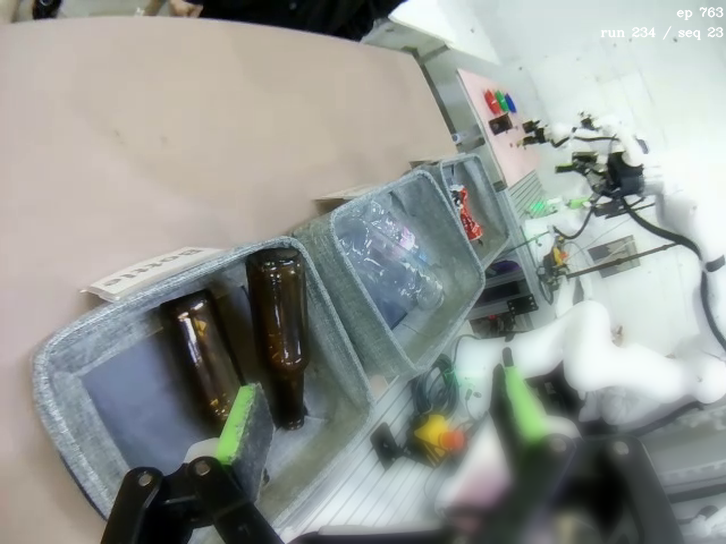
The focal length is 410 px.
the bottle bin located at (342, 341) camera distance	43.2 cm
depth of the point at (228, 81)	48.9 cm
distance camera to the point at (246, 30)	53.7 cm
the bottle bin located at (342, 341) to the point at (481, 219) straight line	65.7 cm
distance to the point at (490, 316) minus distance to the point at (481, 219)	128.8 cm
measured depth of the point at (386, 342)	46.7 cm
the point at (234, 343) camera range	41.1 cm
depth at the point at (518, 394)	12.1 cm
